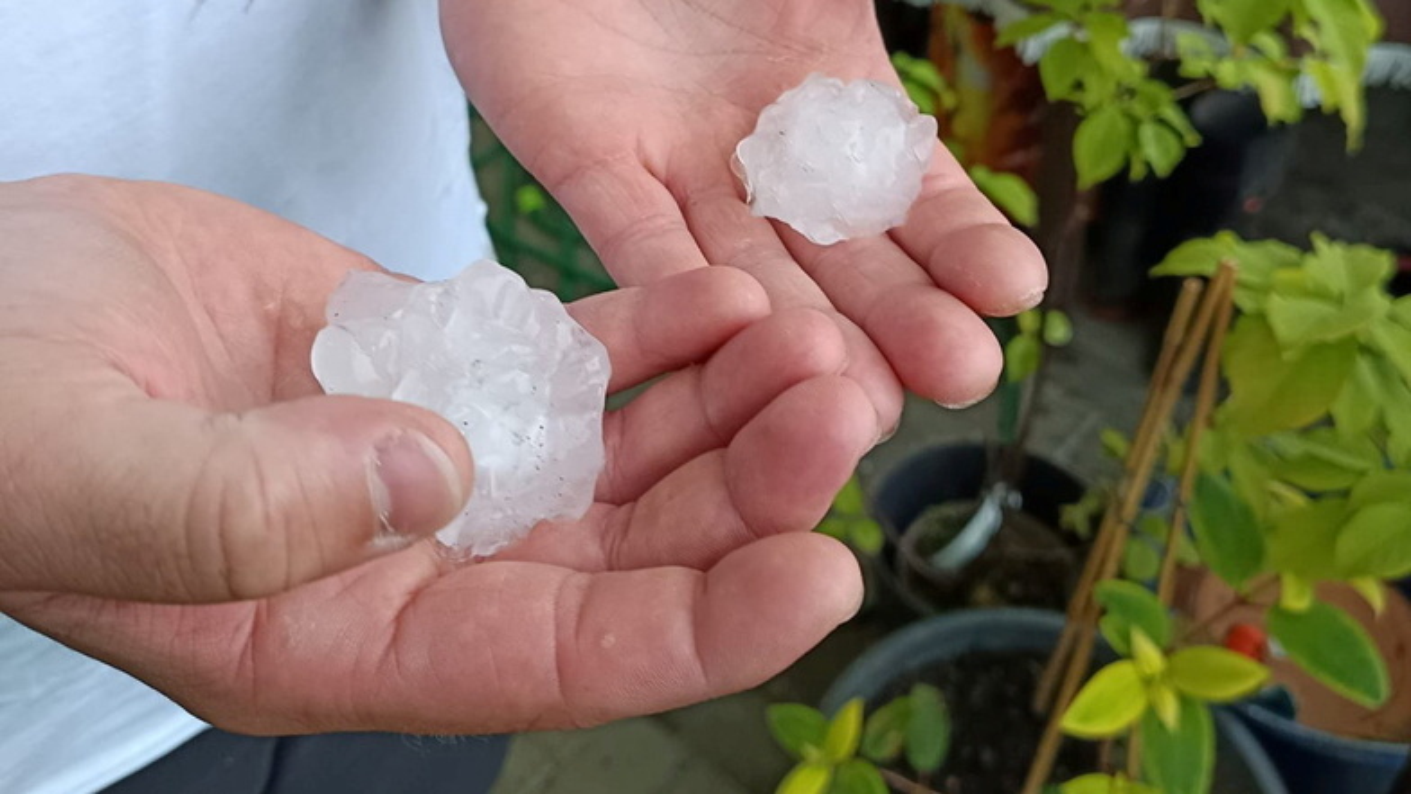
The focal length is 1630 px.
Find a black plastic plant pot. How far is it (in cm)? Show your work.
Pixel: (1008, 550)
Opposite edges: (873, 512), (1082, 555)
Size in the image = √((1082 - 873)² + (555 - 512)²) = 213 px
Physical size ≈ 17.0 cm
Depth = focal length · physical size / size in the image = 1630 · 17.0 / 213 = 130.1 cm
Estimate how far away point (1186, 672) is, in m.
0.797
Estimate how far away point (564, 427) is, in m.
0.781
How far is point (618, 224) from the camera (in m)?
0.846
